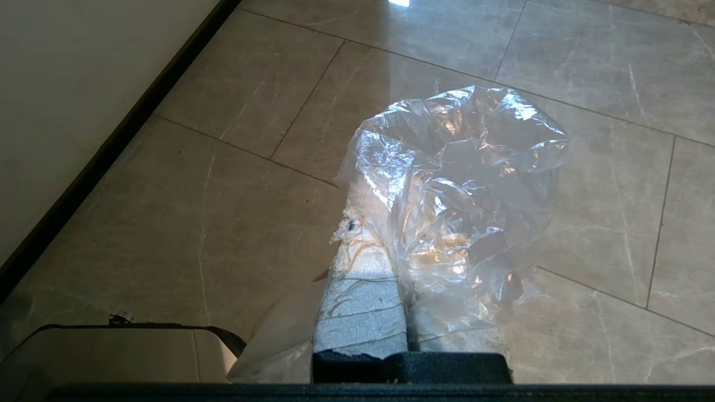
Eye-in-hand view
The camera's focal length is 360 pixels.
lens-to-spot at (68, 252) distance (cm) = 78.7
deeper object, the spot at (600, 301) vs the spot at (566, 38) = spot at (566, 38)
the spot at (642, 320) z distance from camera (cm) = 64.9
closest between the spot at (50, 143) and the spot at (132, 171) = spot at (50, 143)
